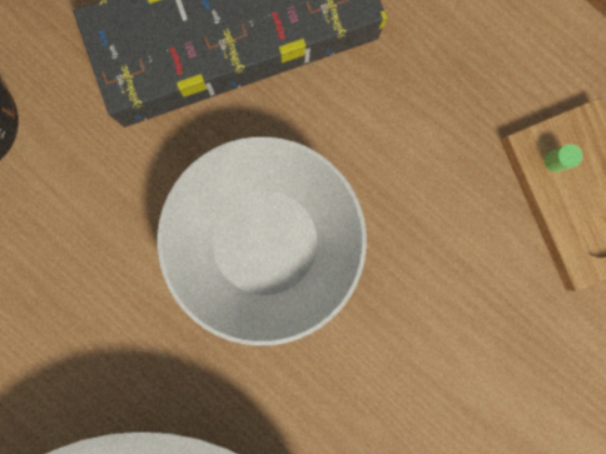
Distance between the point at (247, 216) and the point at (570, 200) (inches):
7.1
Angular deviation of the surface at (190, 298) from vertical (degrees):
24
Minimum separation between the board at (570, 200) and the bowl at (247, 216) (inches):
4.1
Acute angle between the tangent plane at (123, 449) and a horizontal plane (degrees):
48
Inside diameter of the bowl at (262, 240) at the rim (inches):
3.9
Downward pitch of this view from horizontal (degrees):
87
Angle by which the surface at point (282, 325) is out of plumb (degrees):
24
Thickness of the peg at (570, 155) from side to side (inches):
0.5
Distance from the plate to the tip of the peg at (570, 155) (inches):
0.7
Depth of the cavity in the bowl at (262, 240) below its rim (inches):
1.8
